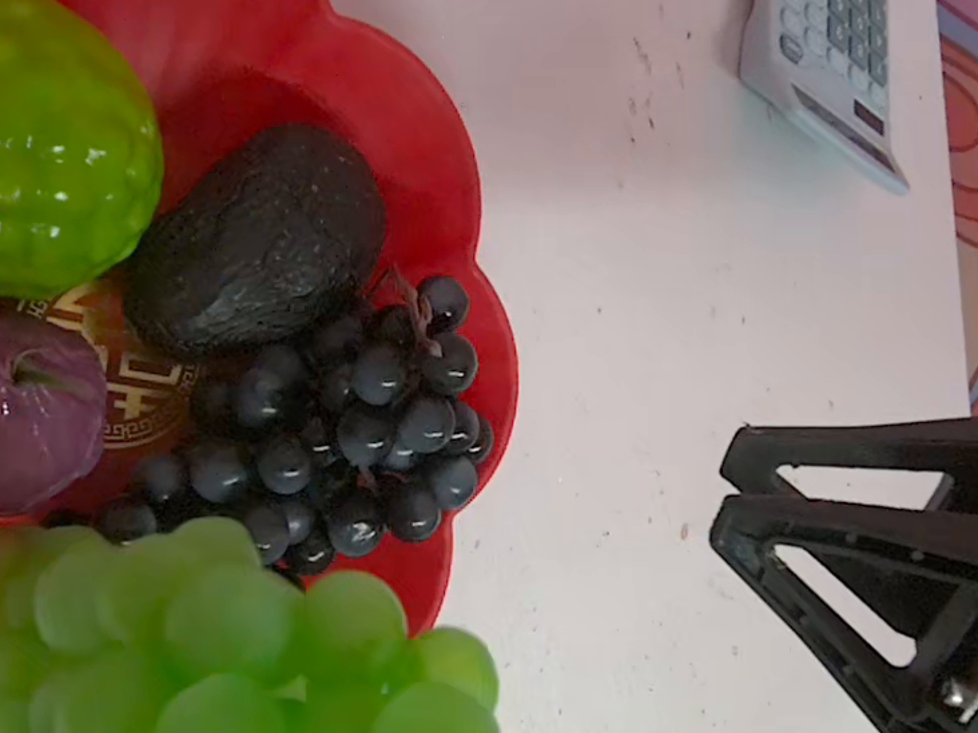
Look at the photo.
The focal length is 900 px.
[request] Splitting the image down the middle, would the left piece hold more or less of the black avocado than the right piece?
[reply] more
[request] To slide the black avocado toward the centre of the photo, which side of it should you push on, left or right?
[reply] left
